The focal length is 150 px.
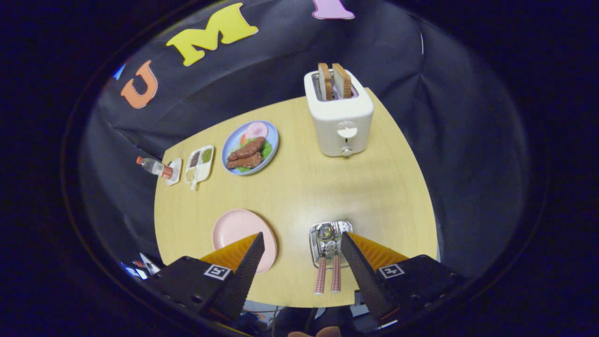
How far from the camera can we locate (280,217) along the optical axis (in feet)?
1.178

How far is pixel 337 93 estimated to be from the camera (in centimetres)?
28.7

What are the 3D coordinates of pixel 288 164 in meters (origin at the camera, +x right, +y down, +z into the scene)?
(-0.042, -0.021, 0.412)

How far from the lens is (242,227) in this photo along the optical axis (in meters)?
0.350

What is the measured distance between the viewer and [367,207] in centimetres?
32.4

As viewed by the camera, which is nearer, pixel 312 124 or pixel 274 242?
pixel 274 242

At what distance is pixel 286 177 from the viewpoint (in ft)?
1.307

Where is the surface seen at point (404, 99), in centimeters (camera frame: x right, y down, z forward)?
(57.3, -47.1, 61.9)

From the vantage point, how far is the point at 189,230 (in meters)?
0.385

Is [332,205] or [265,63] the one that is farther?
[265,63]

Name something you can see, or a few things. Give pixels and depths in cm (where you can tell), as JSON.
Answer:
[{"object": "round wooden table", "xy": [383, 197], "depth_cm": 32.4}, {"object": "bottle", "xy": [155, 167]}, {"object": "white toaster", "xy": [341, 122], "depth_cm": 25.1}, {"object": "pink plate", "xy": [234, 226], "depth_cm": 35.5}, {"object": "wire cutlery holder", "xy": [329, 240]}]

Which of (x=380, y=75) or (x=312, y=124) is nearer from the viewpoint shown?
(x=312, y=124)

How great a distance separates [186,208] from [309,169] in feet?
1.589

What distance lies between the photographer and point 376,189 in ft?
1.105

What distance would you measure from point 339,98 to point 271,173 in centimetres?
28.2

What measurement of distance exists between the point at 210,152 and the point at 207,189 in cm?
15.7

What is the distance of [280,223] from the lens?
0.352m

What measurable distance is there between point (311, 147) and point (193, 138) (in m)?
0.587
